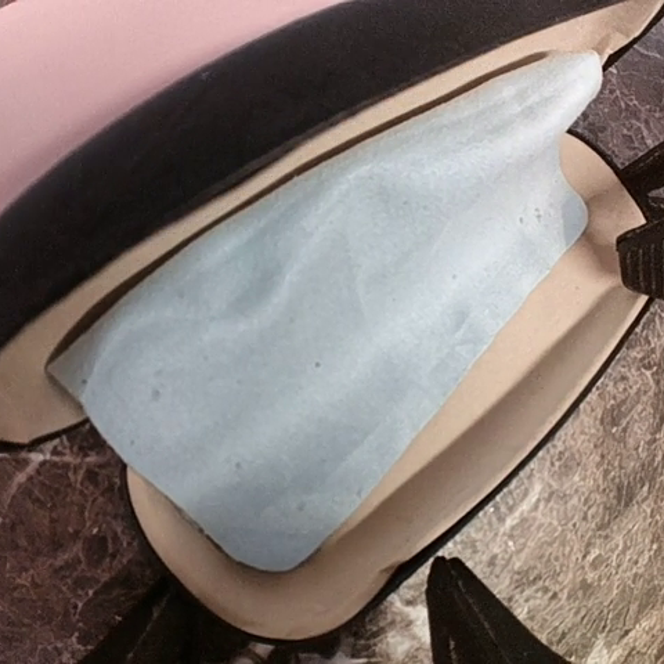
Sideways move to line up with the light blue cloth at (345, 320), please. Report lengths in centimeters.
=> Right: 0.5 cm
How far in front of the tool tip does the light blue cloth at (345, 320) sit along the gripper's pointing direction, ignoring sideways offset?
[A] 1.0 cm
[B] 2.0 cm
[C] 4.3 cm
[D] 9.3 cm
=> B
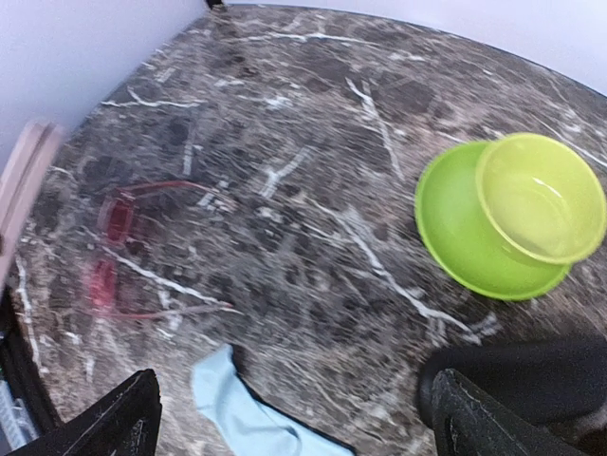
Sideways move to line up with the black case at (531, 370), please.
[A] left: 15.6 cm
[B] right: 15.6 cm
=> B
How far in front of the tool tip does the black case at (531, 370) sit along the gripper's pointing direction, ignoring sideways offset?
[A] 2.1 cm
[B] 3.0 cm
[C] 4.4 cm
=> C
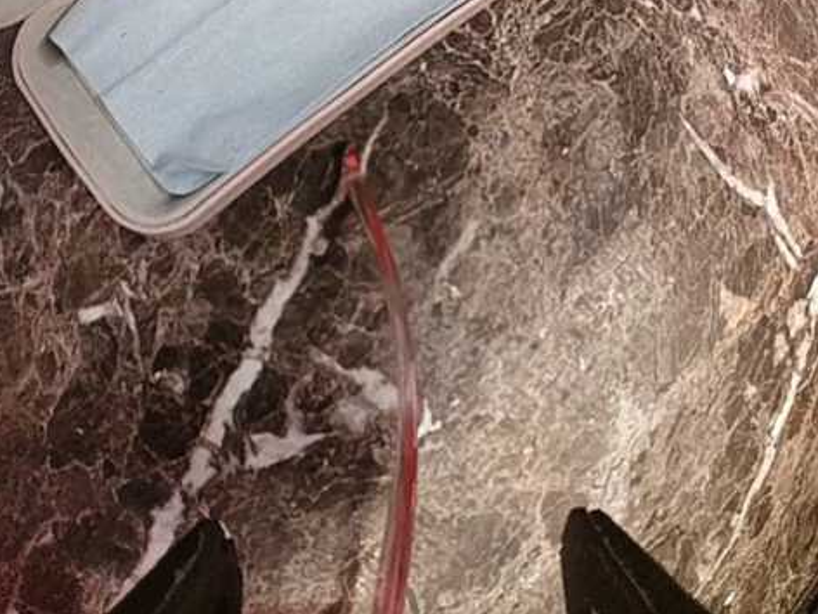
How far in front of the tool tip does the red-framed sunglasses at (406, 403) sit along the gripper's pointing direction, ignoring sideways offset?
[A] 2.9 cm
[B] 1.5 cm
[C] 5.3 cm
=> C
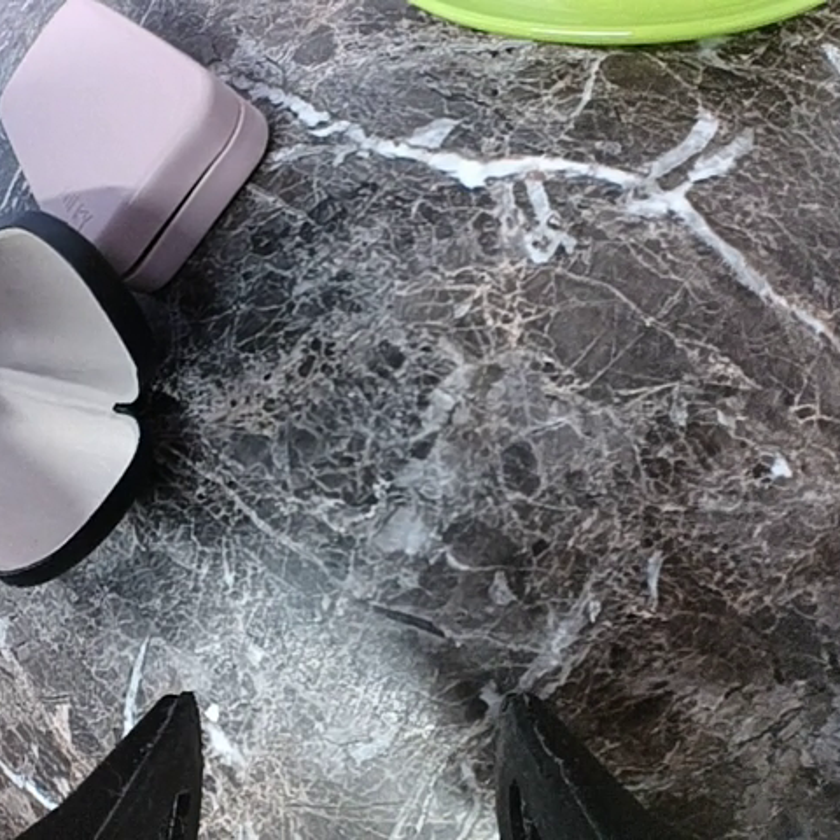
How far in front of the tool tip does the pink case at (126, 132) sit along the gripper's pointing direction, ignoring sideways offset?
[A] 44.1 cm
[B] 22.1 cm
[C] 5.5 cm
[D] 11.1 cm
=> D
